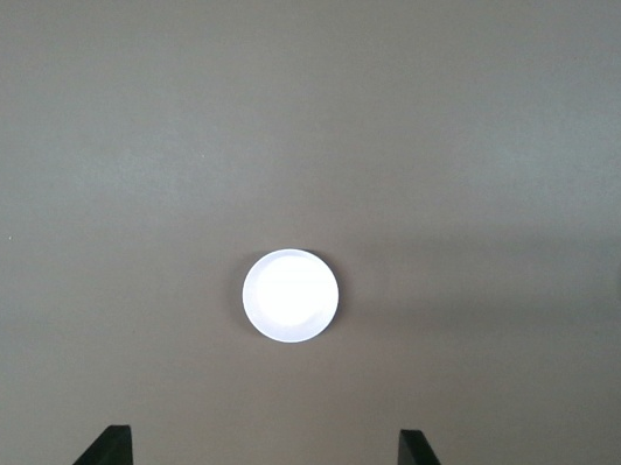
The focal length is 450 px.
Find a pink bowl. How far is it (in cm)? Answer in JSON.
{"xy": [291, 295], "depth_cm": 59.7}
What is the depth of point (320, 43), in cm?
55.2
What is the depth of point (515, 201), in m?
0.577
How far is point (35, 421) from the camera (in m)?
0.648
